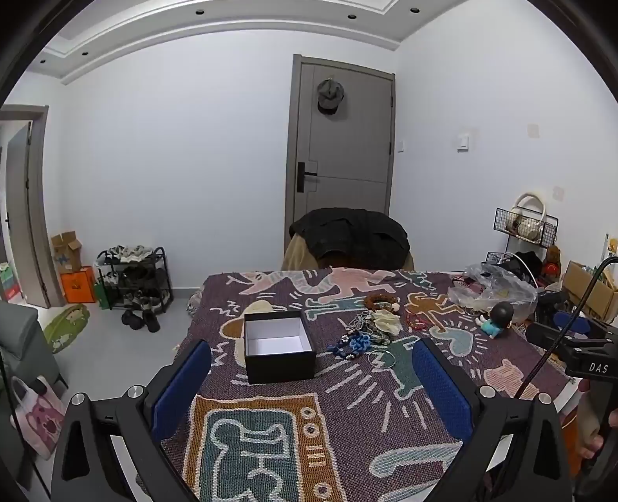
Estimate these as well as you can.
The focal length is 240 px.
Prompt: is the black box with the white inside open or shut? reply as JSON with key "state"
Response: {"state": "open"}

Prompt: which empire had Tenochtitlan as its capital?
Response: The Aztec Empire

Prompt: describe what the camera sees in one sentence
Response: A white-walled room with a table covered by a patterned woven cloth holding a box and a pile of beaded items, with gripper arms in the foreground and a shoe rack and grey door behind.

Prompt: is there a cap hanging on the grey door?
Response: Yes, there is.

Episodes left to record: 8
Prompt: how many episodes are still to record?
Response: 8 episodes

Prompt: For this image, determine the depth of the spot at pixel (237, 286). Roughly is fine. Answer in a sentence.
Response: From where the picture was taken, the spot at pixel (237, 286) is about 63 cm away.

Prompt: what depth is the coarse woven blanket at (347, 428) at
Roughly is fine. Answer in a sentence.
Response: Judging by eye, the coarse woven blanket at (347, 428) is 25 cm from the camera.

